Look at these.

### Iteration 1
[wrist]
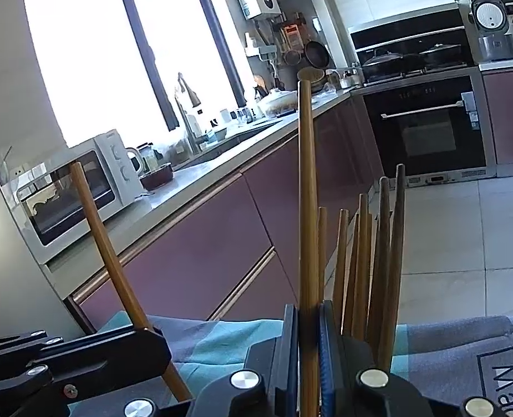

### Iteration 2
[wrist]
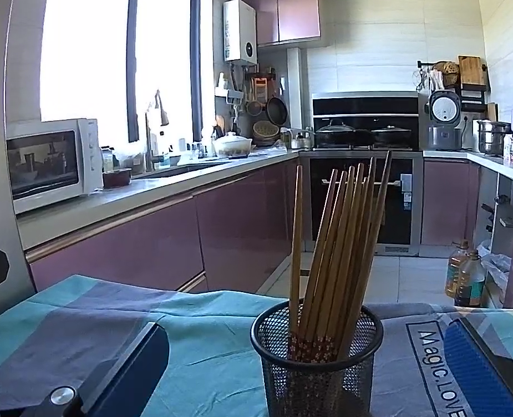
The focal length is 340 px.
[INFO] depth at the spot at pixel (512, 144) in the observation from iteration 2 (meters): 1.38
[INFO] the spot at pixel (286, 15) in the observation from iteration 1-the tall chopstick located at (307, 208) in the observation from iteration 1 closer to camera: tall chopstick located at (307, 208) in the observation from iteration 1
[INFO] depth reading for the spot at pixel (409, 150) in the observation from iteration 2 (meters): 2.10
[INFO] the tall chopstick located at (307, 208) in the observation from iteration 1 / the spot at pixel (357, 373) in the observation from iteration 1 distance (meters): 0.07
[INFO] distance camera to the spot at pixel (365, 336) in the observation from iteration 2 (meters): 0.21
